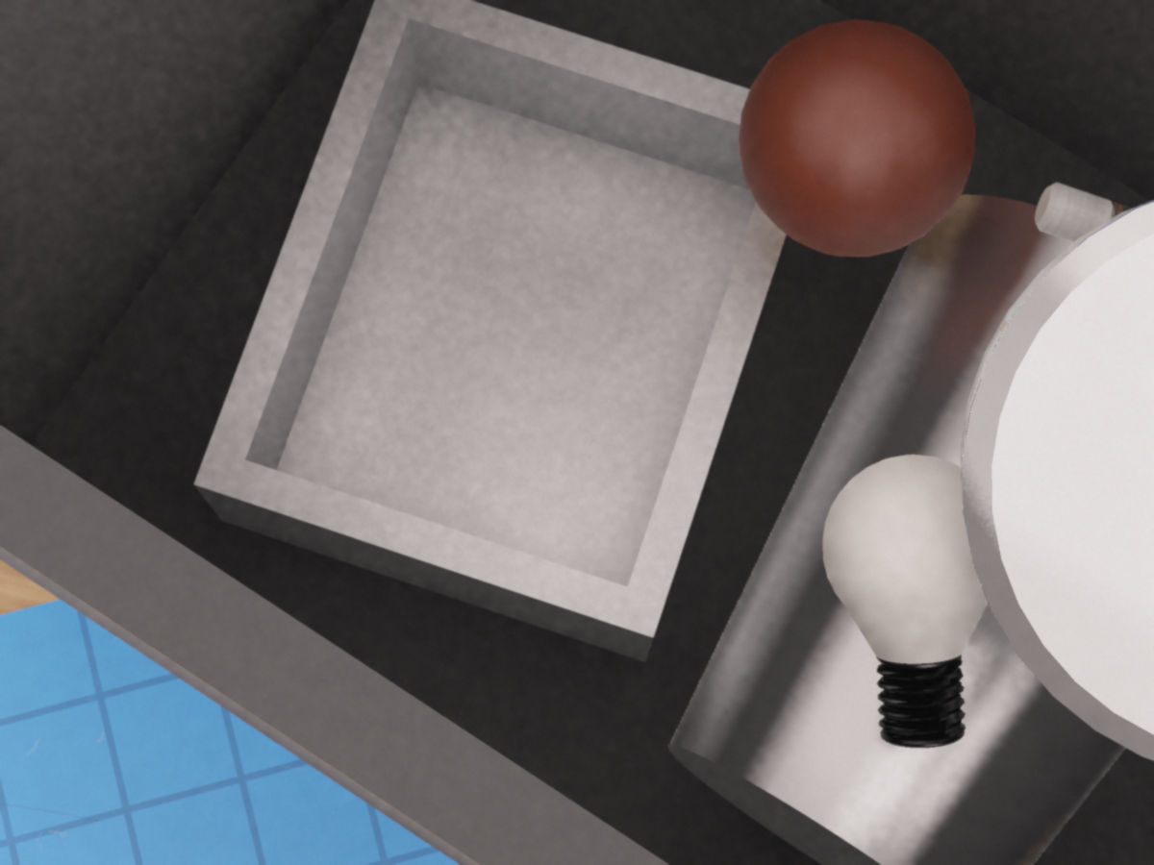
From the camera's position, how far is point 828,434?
17.11 inches

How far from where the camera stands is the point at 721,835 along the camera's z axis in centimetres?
47.5

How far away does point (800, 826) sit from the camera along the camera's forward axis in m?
0.422

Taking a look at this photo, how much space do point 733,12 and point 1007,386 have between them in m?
0.185

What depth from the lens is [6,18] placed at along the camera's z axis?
36.2 cm

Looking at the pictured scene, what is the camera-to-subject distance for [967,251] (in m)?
0.425

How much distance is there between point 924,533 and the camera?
1.233ft

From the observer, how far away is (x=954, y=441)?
411 millimetres

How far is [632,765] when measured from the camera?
0.477 metres

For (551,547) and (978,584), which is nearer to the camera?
(978,584)

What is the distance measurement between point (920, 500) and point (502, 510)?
0.126 m

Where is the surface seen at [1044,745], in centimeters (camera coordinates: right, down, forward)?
(7.7, 5.2, 40.7)

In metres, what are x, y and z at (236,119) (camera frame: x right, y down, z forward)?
(-0.067, -0.062, 0.488)

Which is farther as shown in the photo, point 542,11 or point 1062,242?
point 542,11

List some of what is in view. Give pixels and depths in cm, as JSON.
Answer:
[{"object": "bulb", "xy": [908, 590], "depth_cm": 37.7}, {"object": "ball", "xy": [857, 138], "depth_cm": 39.9}]

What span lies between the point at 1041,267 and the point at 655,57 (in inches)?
4.80

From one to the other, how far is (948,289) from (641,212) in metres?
0.091
